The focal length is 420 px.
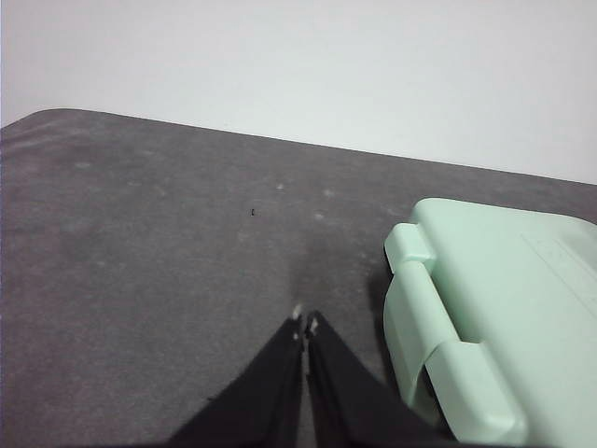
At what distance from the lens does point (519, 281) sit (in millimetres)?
258

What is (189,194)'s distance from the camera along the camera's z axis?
1.571 feet

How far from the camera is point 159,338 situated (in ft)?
0.947

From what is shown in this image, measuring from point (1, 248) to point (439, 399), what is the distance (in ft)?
1.134

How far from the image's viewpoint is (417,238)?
30.6 centimetres

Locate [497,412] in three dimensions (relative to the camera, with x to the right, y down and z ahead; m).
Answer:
(0.081, 0.079, 0.179)

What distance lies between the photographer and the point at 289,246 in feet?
1.370

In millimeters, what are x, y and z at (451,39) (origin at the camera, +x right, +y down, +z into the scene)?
(217, -276, 635)

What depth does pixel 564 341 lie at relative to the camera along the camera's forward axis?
0.214m

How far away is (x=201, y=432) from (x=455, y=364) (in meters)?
0.166

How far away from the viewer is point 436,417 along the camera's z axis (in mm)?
218

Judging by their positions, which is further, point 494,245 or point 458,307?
point 494,245

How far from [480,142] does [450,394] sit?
61.2 cm

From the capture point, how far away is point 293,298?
1.142 ft

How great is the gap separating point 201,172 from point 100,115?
9.92 inches

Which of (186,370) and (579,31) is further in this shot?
(579,31)

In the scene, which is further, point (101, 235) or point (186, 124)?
point (186, 124)
